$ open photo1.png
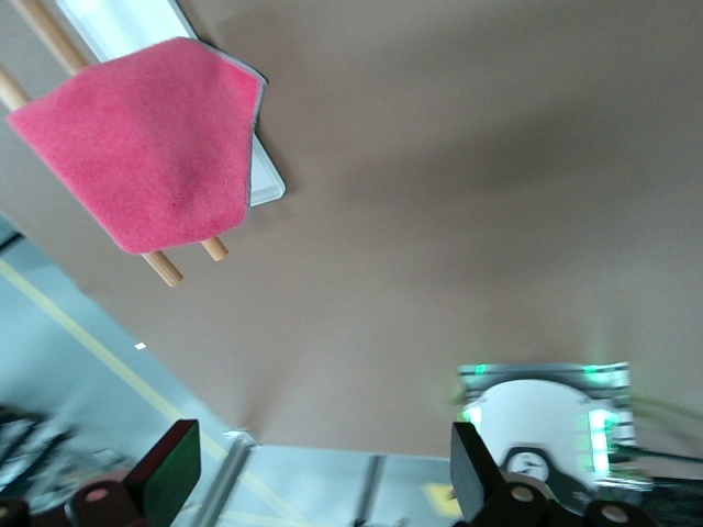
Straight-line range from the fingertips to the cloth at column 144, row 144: 26.8 cm.
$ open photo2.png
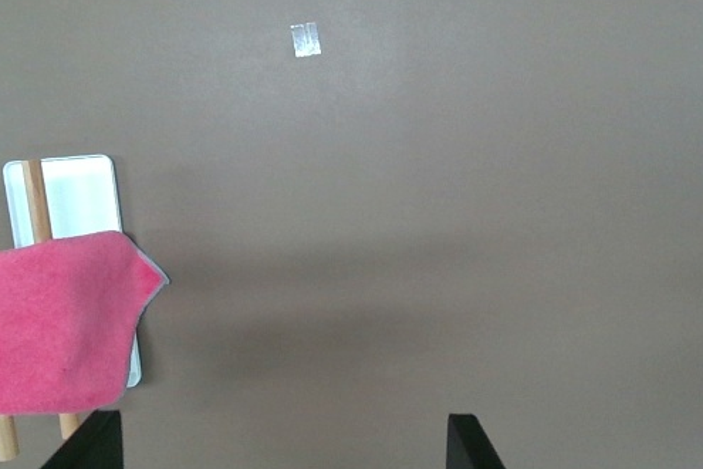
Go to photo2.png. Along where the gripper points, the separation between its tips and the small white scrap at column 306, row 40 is 38.2 cm.
